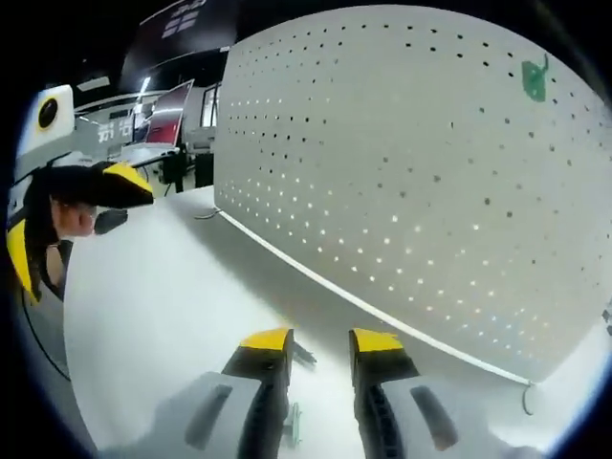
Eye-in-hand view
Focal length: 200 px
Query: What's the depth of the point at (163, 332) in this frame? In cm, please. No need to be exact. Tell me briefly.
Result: In this image, the depth of the point at (163, 332) is roughly 15 cm.
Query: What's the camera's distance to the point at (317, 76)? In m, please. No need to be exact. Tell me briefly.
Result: The range from the camera to the point at (317, 76) is 0.18 m.
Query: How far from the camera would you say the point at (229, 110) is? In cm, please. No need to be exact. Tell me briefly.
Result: The range from the camera to the point at (229, 110) is 29 cm.
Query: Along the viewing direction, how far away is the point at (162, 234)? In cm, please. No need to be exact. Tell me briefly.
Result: The point at (162, 234) lies at roughly 30 cm from the camera.
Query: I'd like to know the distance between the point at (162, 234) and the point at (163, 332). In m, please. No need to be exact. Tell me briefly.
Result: The 3D distance between the point at (162, 234) and the point at (163, 332) comes to 0.22 m.
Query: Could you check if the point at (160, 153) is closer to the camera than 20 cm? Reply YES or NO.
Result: NO.
